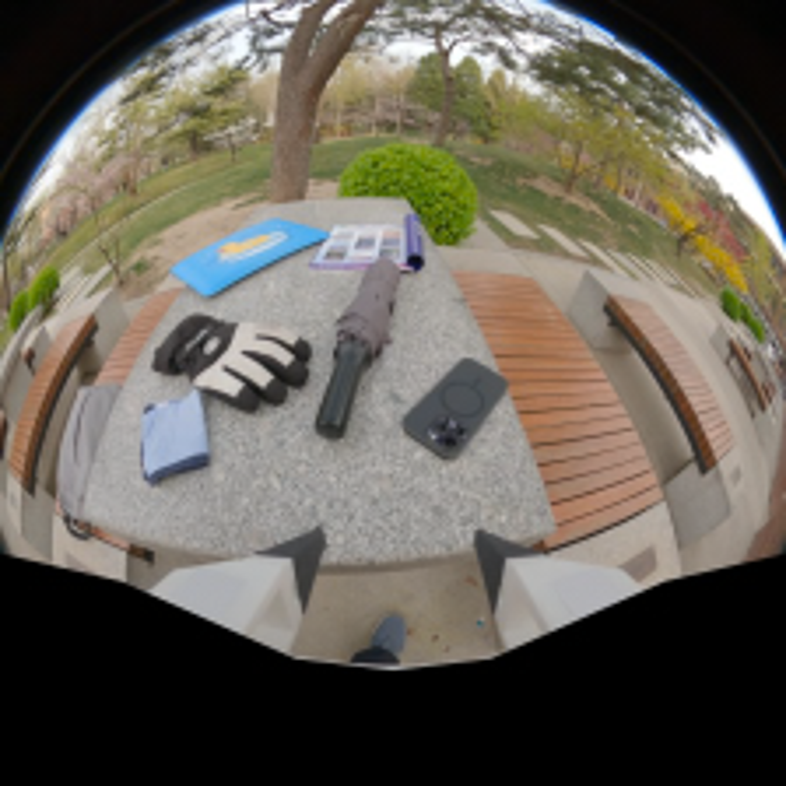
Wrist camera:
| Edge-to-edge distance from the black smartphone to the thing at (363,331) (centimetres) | 5.5 |
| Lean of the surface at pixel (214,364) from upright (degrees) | 78 |
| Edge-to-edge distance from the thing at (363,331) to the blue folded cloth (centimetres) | 12.3 |
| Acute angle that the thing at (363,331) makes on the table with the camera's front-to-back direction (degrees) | 8 |
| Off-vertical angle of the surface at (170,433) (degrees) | 87 |
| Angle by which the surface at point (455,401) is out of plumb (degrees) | 88 |
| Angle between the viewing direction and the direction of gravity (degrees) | 41 |
